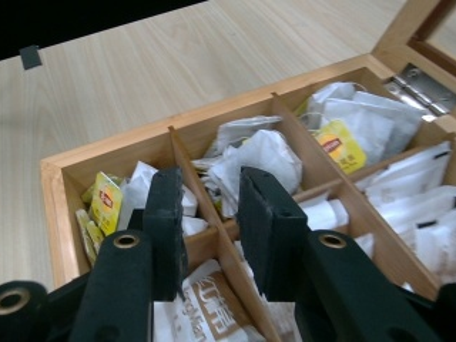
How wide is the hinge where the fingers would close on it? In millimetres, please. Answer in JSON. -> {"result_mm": 19}
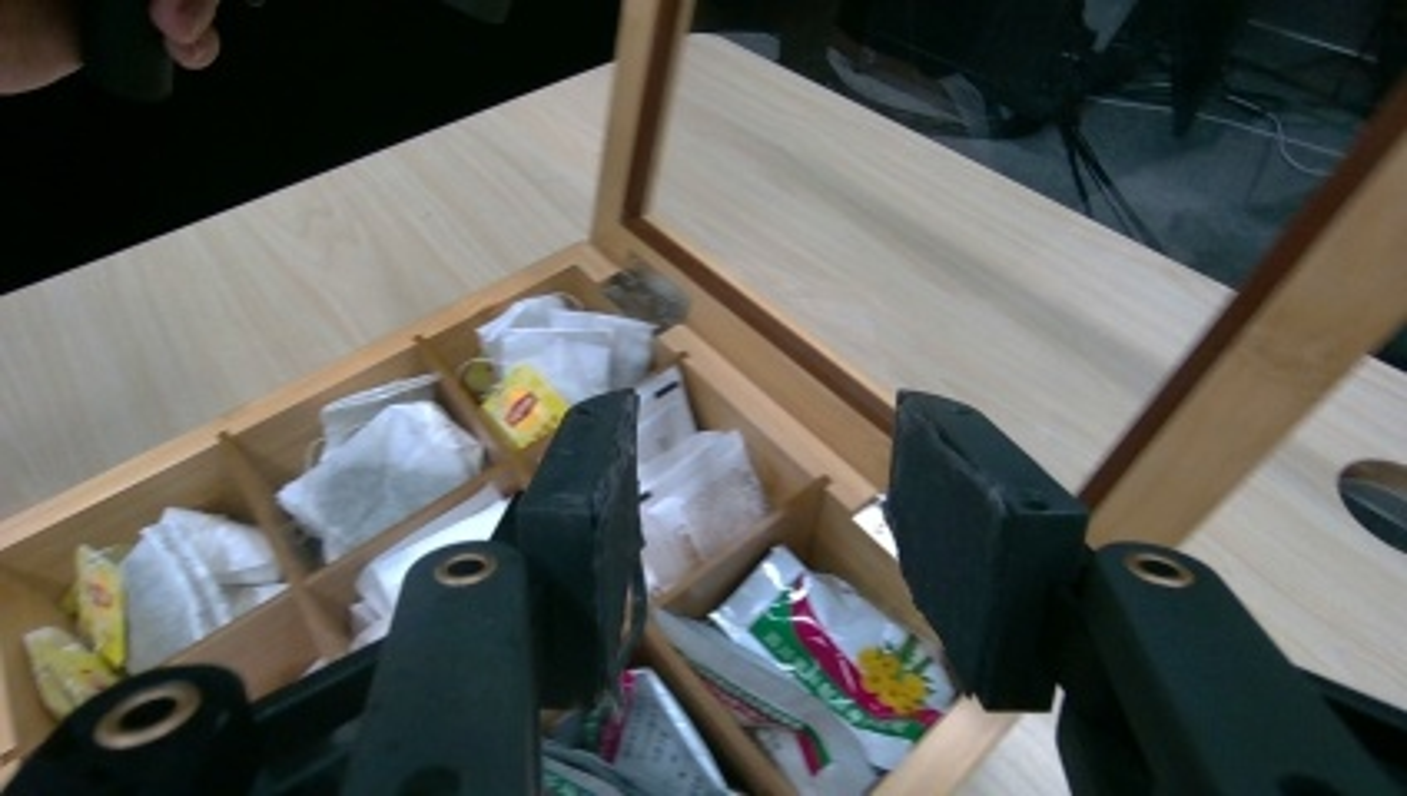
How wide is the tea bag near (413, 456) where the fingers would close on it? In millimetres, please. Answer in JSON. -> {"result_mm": 31}
